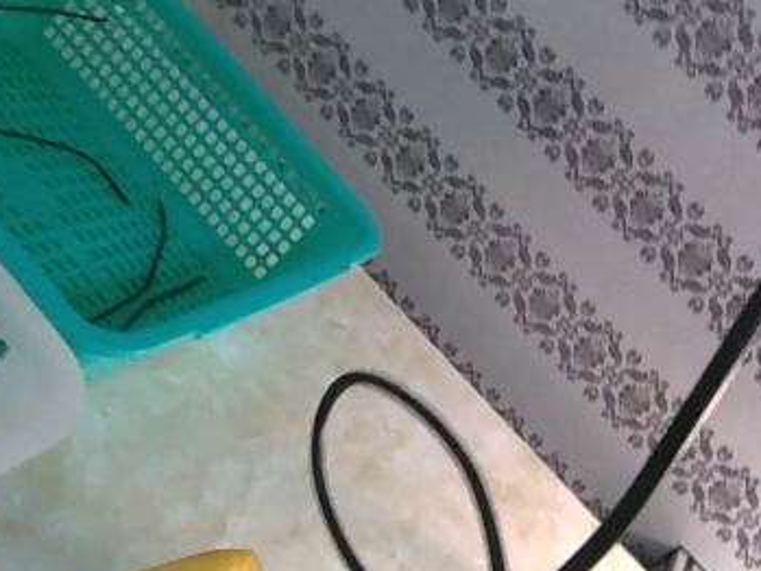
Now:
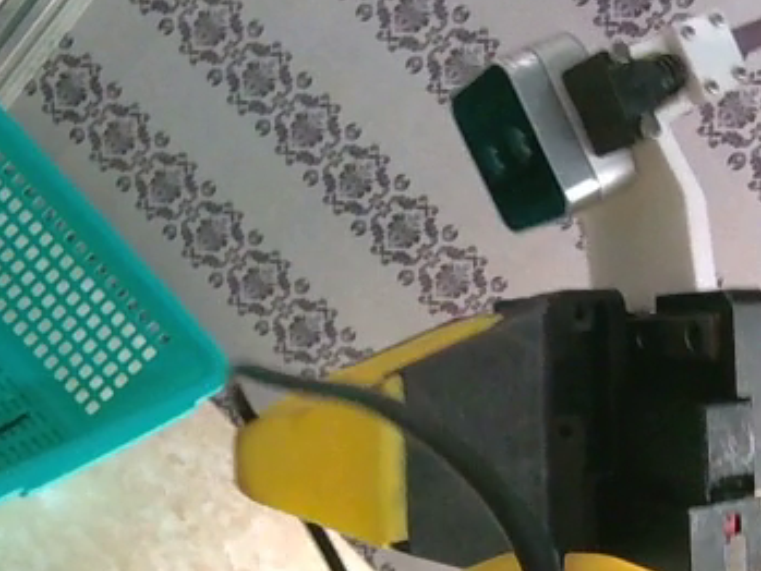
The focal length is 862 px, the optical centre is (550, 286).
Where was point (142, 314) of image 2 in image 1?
[302, 185]
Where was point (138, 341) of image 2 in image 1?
[298, 210]
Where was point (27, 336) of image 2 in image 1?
[201, 206]
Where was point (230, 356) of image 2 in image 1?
[383, 226]
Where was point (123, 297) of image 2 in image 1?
[283, 169]
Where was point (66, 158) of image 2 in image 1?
[233, 42]
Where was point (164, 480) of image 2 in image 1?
[326, 343]
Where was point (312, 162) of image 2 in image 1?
[459, 37]
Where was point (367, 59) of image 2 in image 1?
out of view
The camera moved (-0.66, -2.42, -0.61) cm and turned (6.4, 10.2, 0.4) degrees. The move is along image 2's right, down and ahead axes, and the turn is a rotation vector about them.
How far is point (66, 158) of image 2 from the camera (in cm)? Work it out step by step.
Match in image 1: (233, 42)
Lens distortion: small
With the camera's turn undone = (233, 42) rotated by (-6.4, -10.2, -0.4) degrees = (54, 130)
Disparity in y = 130 - 158 = -28 px
Pixels from centre = 130 - 286 = -156 px
Depth = (focal length * move down - pixels from centre * move ahead) / disparity = (862 * (-2.42) - (-156) * (-0.61)) / (-28) = (-2086.04 - 95.16) / (-28) = -2181.2 / (-28) = 77.9 cm
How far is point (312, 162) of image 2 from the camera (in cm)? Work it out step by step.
Match in image 1: (459, 37)
Lens distortion: small
With the camera's turn undone = (459, 37) rotated by (-6.4, -10.2, -0.4) degrees = (302, 133)
Disparity in y = 133 - 162 = -29 px
Pixels from centre = 133 - 286 = -153 px
Depth = (focal length * move down - pixels from centre * move ahead) / disparity = (862 * (-2.42) - (-153) * (-0.61)) / (-29) = (-2086.04 - 93.33) / (-29) = -2179.37 / (-29) = 75.2 cm
